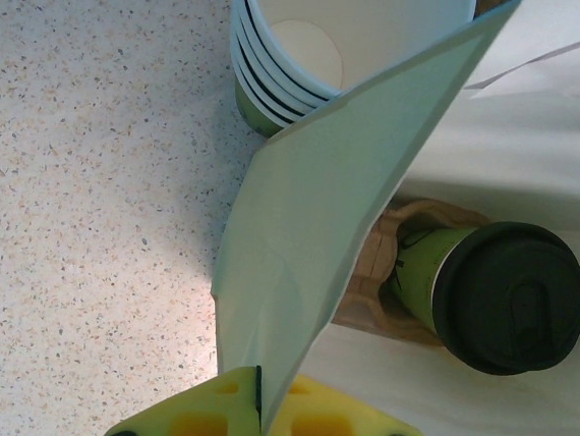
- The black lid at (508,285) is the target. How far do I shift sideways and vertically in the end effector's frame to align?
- The gripper should go 13.2 centimetres right and 4.3 centimetres down.
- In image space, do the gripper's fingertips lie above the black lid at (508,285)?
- No.
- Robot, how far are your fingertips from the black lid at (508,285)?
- Looks like 17.9 centimetres.
